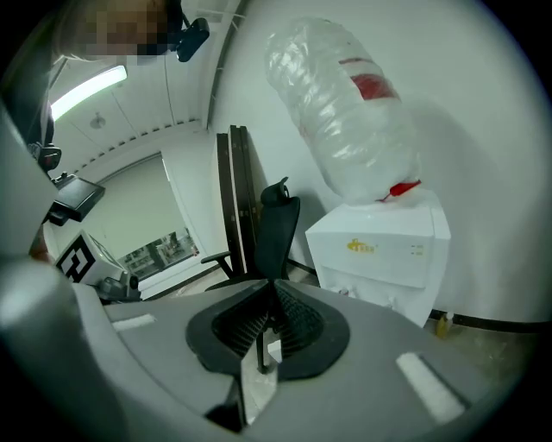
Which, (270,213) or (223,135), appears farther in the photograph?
(223,135)

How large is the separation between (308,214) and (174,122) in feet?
8.934

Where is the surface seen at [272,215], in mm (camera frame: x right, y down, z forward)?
(-15, -29, 884)

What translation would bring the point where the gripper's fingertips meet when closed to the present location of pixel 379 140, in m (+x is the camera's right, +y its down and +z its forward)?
(0.186, -0.189, 0.060)

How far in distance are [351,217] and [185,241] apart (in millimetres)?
2654

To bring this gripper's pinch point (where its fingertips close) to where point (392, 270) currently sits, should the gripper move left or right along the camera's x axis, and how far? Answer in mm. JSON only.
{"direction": "right", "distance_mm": 201}

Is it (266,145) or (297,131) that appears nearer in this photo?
(297,131)

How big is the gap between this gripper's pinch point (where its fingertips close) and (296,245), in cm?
123.2

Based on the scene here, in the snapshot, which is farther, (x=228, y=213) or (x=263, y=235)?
(x=228, y=213)

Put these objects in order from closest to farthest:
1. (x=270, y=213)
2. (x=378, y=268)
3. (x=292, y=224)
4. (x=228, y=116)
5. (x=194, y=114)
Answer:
1. (x=378, y=268)
2. (x=292, y=224)
3. (x=270, y=213)
4. (x=228, y=116)
5. (x=194, y=114)

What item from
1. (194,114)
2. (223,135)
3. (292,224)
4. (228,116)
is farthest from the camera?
(194,114)

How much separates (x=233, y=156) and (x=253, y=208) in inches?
20.30

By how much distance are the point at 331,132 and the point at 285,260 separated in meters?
0.593

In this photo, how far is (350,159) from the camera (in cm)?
22.6

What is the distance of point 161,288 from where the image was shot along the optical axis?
1775 mm

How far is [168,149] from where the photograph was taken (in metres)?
1.786

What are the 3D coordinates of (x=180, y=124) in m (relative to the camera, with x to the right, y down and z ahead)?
(-1.775, -1.787, 1.803)

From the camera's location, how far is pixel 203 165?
82.18 inches

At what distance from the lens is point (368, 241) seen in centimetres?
18.9

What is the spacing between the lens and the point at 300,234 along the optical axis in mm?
1157

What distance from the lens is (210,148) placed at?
83.35 inches

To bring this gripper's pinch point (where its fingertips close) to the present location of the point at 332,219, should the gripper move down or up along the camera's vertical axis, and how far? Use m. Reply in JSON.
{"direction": "up", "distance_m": 0.053}

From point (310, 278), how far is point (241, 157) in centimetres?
139.7

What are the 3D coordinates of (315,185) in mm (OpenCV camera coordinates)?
(259, -223, 804)

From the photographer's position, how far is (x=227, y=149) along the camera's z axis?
1.144m

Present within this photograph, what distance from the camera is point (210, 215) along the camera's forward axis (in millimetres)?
2185

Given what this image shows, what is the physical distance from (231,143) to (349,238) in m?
1.259
